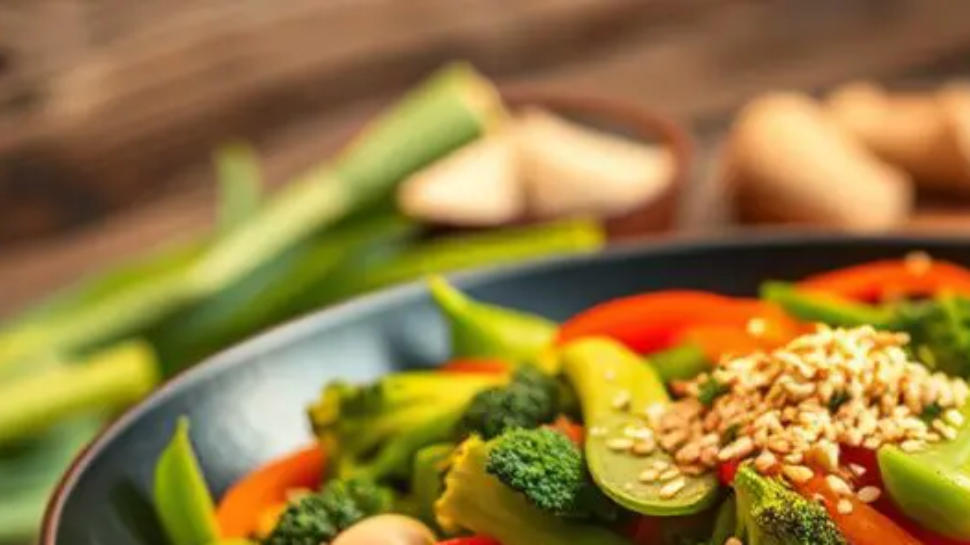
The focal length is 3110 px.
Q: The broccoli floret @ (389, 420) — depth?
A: 0.644 m
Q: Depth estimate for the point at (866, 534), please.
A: 0.567 m
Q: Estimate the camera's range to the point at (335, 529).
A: 0.607 m
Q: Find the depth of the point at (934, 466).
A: 0.567 m
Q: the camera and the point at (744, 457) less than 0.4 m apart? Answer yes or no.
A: no
